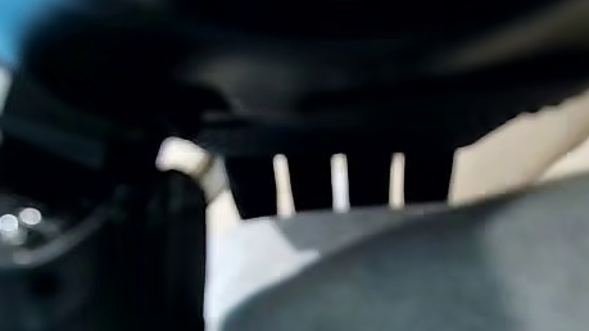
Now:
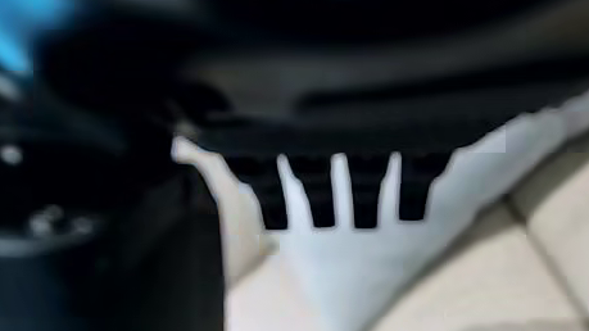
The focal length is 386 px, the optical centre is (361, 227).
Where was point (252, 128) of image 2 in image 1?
on the gripper
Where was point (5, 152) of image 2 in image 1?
moved
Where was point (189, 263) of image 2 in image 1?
on the gripper
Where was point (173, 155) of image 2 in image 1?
on the gripper
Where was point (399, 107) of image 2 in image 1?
on the gripper
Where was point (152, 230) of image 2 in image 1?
on the gripper
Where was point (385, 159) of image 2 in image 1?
on the gripper
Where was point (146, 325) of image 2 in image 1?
on the gripper
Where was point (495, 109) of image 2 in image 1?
on the gripper
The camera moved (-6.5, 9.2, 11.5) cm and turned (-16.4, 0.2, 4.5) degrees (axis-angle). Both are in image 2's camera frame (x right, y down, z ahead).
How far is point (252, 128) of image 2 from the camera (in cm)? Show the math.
In image 1: it moves with the camera, so can't triangulate
Depth by eye: about 6.5 cm
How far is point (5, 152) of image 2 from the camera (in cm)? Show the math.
In image 1: it moved, so can't triangulate
Depth by eye: about 5.2 cm
